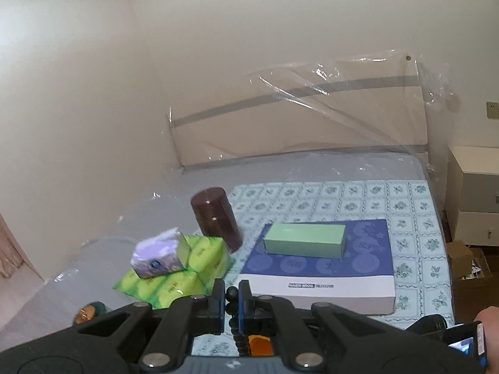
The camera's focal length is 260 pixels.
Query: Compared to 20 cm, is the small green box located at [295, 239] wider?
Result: no
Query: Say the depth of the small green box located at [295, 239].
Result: 57.4 cm
